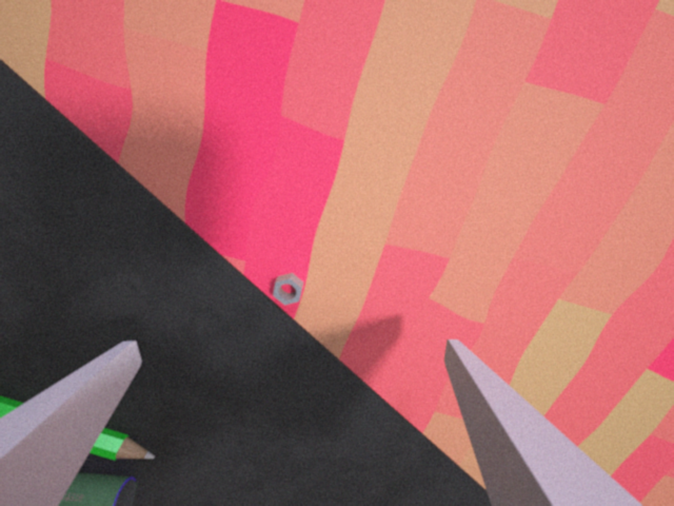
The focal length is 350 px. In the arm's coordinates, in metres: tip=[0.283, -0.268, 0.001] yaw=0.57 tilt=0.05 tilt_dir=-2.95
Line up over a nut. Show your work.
Nut: at (285, 295)
Going straight down, the gripper lands at: (302, 307)
Gap right in the image ≈ -0.006 m
Gap up in the image ≈ 0.006 m
Image right, in the arm's axes = (cos(yaw), sin(yaw)) = (cos(0.57), sin(0.57)) = (0.842, 0.540)
Image up, in the arm's axes = (-sin(yaw), cos(yaw)) = (-0.540, 0.842)
Move = gap right × image right + gap up × image up = -0.006 × (0.842, 0.540) + 0.006 × (-0.540, 0.842) = (-0.008, 0.002) m
Target = tip + move = (0.283, -0.268) + (-0.008, 0.002) = (0.275, -0.266) m
Distance to move = √((-0.008)² + 0.002²) = 0.008 m
Already lined up (within 0.02 m)? 0.008 < 0.02, so yes
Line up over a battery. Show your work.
Battery: at (99, 490)
Going straight down, the gripper lands at: (302, 307)
Gap right in the image ≈ -0.095 m
Gap up in the image ≈ -0.090 m
Image right, in the arm's axes = (cos(yaw), sin(yaw)) = (cos(0.57), sin(0.57)) = (0.842, 0.540)
Image up, in the arm's axes = (-sin(yaw), cos(yaw)) = (-0.540, 0.842)
Move = gap right × image right + gap up × image up = -0.095 × (0.842, 0.540) + (-0.090) × (-0.540, 0.842) = (-0.031, -0.127) m
Target = tip + move = (0.283, -0.268) + (-0.031, -0.127) = (0.252, -0.395) m
Distance to move = √((-0.031)² + (-0.127)²) = 0.131 m
Already lined up (within 0.02 m)? 0.131 ≥ 0.02, so no
